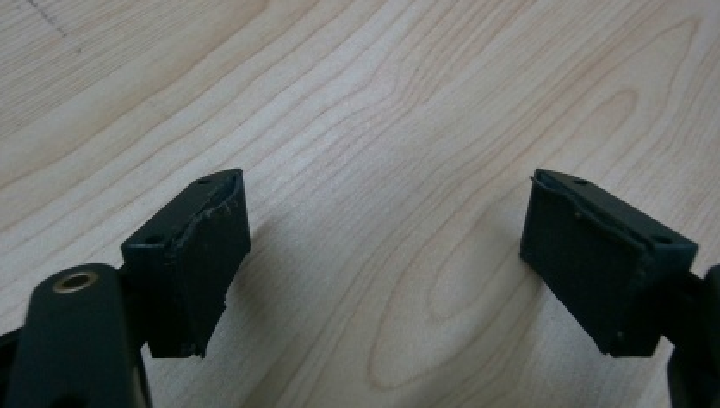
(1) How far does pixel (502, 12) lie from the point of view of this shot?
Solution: 14.3 cm
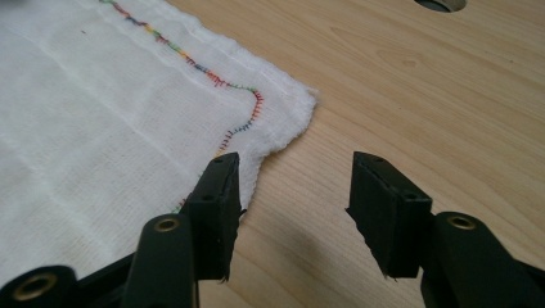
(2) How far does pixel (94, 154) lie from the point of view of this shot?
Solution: 14.2 cm
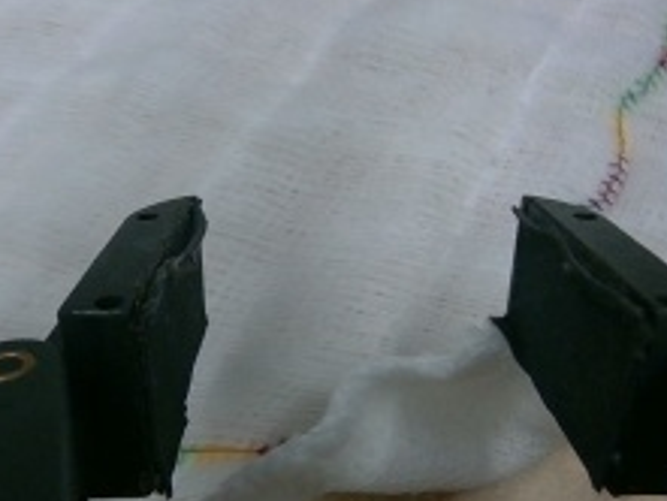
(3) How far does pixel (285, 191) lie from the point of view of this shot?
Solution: 14.1 cm
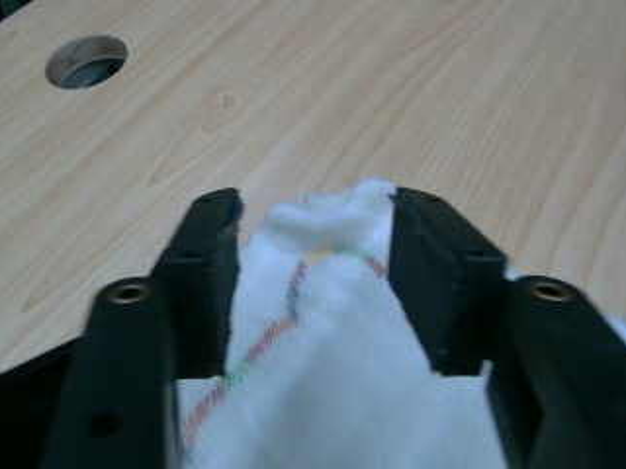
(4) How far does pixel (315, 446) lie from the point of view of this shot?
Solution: 14.1 cm
